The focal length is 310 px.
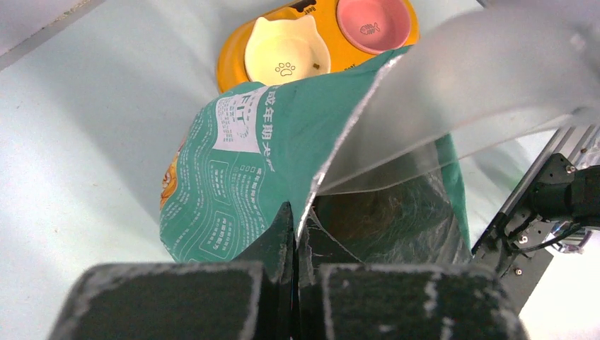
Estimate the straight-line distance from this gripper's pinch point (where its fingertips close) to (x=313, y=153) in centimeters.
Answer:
4.5

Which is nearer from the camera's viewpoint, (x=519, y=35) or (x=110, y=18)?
(x=519, y=35)

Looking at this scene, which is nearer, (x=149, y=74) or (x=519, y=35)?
(x=519, y=35)

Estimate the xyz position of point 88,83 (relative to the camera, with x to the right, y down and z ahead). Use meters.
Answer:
(-0.316, -0.128, 0.446)

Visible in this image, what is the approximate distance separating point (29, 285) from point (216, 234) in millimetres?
354

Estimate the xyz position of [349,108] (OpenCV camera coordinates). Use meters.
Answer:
(0.016, -0.021, 0.105)

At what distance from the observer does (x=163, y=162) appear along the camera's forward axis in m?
0.445

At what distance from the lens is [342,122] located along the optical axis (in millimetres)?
104

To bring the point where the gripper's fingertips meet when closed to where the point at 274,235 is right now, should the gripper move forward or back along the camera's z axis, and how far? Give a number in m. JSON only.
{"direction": "back", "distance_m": 0.050}

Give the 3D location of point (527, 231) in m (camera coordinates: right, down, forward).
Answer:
(0.383, 0.103, 0.512)

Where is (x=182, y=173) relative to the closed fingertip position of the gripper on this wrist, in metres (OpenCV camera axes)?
(-0.101, -0.016, 0.115)

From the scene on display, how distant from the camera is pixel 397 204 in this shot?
0.208 m

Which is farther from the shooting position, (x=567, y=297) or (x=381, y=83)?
(x=567, y=297)

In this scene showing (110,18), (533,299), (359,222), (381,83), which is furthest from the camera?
(533,299)

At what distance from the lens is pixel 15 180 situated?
16.14 inches

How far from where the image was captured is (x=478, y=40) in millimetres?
87

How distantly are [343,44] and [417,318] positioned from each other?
497 millimetres

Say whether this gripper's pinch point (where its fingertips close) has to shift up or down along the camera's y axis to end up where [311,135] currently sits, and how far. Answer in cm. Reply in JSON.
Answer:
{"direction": "up", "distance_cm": 3.1}

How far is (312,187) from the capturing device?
0.104m

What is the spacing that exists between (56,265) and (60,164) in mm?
137

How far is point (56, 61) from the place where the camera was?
17.46 inches

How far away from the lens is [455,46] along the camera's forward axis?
0.293 ft

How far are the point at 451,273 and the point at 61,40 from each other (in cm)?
59.7

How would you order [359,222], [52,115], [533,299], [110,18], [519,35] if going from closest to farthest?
[519,35] → [359,222] → [52,115] → [110,18] → [533,299]

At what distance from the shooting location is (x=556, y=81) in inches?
3.17

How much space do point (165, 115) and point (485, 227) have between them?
553 mm
